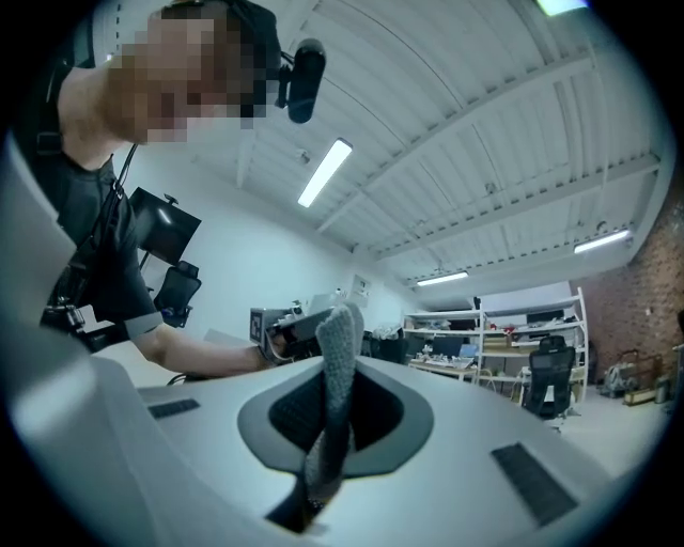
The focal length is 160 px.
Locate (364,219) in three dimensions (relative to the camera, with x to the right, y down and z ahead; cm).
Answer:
(43.0, -98.5, 288.7)

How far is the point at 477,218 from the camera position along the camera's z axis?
2.111 m

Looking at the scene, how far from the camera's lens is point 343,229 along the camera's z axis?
3.281m

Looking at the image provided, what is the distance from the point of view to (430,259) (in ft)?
11.102

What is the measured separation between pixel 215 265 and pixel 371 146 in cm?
270.2

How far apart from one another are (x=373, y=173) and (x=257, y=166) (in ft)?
5.951

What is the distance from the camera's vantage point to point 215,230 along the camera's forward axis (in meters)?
2.136

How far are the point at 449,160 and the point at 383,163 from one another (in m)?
0.843

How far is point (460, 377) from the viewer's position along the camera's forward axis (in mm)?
1806

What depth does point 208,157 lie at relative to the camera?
74.09 inches

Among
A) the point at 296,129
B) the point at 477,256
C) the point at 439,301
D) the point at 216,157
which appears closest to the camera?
the point at 296,129

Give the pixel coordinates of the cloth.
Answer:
(340, 343)

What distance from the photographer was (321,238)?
10.596 feet

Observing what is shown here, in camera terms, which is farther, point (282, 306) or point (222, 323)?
point (282, 306)

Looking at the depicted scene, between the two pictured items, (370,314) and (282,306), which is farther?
(370,314)

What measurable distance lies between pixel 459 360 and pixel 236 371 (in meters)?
3.136

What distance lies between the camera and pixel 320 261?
311.0cm

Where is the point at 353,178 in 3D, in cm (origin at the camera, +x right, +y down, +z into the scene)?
(16.8, -136.7, 215.7)
